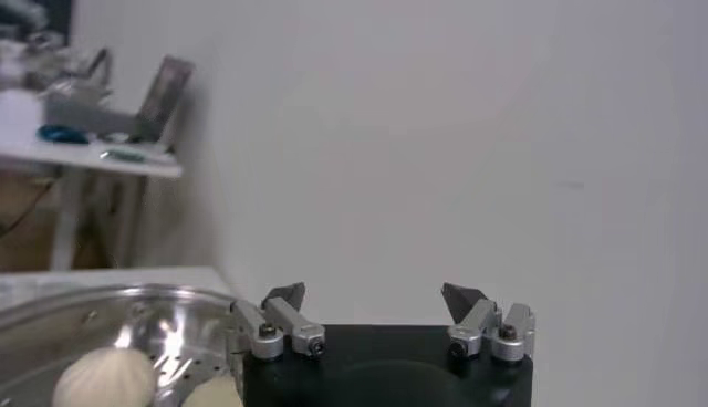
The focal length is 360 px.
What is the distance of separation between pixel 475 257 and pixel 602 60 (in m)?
0.236

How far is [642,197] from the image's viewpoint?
312 mm

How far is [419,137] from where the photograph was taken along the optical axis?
1.635 ft

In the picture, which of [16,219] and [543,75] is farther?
[16,219]

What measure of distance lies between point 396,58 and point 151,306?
0.465m

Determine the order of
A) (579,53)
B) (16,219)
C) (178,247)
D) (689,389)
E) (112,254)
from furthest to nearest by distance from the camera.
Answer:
(16,219) → (112,254) → (178,247) → (579,53) → (689,389)

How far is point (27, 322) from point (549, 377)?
0.482 metres

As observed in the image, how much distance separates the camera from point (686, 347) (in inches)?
11.10

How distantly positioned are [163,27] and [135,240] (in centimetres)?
86.3

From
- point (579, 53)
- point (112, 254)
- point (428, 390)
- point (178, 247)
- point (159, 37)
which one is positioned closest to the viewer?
point (428, 390)

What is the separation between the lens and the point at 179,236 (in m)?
1.159

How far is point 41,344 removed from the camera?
0.330 m

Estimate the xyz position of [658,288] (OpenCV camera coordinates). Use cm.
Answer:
(24.9, 6.9, 29.8)

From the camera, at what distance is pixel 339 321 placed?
1.909 ft

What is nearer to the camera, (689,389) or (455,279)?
(689,389)

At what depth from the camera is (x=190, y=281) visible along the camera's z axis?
0.825 meters

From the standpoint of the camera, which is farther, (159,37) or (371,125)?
(159,37)

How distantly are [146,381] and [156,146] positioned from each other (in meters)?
0.861

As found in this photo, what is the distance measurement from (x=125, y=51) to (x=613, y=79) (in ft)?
6.053

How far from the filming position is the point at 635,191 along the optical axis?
316mm

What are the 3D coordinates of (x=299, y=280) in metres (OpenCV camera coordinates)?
(-0.109, 0.139, 0.671)

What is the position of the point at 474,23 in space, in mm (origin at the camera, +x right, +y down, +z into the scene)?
(147, -230, 456)

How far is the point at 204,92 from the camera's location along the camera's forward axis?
109.8 cm
